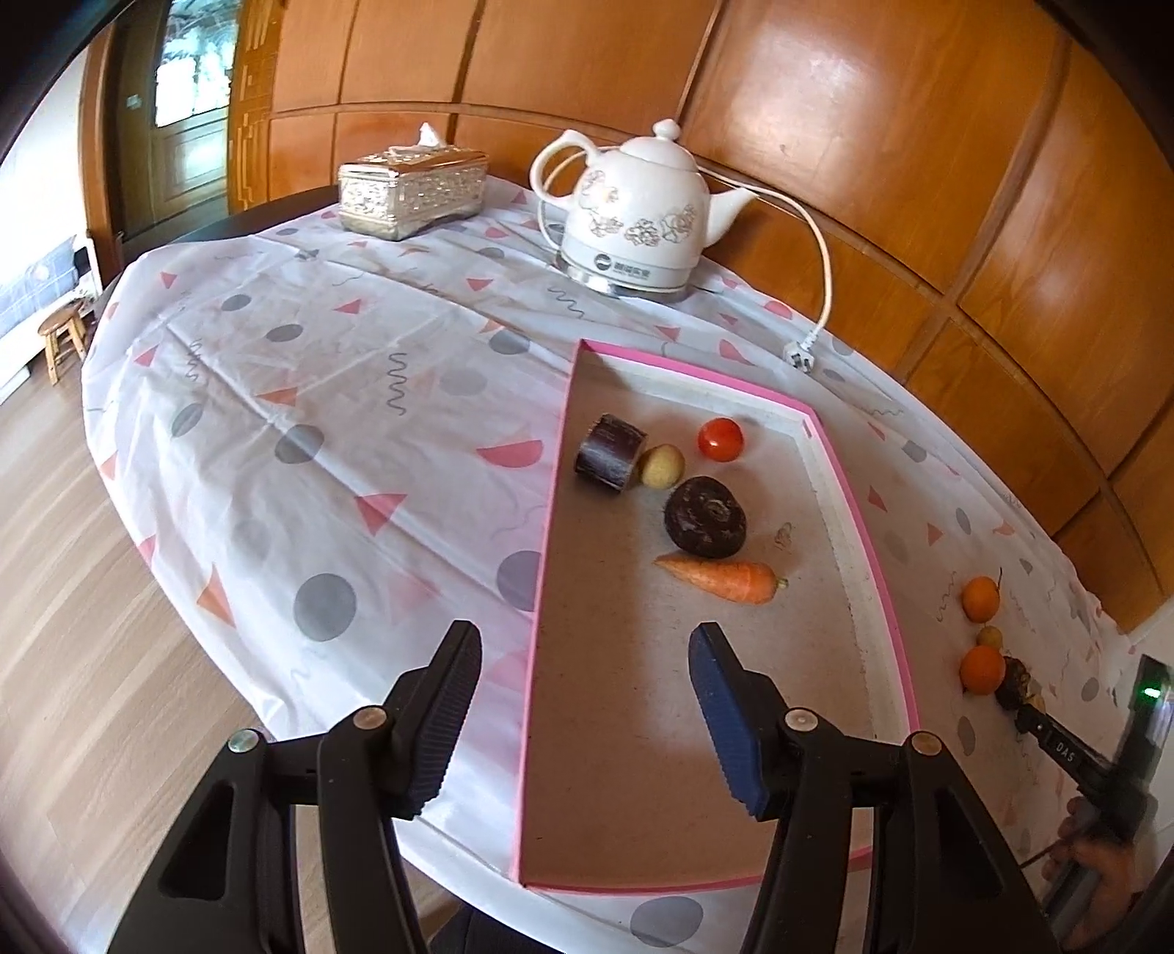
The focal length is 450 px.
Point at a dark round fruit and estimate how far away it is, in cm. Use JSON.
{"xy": [703, 514], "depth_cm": 21.3}
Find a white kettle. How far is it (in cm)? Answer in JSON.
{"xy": [642, 210], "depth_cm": 34.5}
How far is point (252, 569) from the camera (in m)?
0.167
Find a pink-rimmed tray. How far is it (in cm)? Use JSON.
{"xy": [625, 803], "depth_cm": 14.3}
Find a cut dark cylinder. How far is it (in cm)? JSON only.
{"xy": [609, 452], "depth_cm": 21.5}
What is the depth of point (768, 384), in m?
0.353
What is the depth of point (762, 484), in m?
0.274
